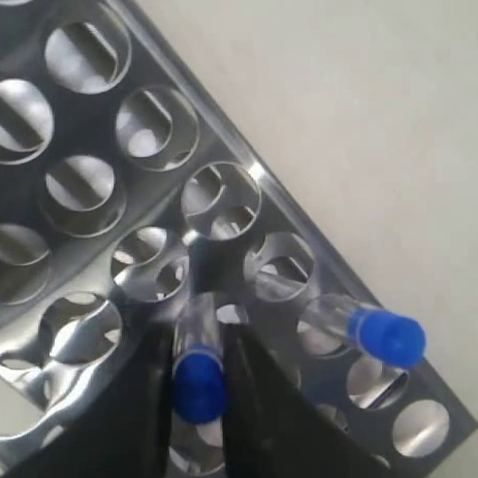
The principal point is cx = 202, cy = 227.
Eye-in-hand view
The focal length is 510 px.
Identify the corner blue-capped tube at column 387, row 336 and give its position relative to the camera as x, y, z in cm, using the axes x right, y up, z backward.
(4.3, -2.5, -11.8)
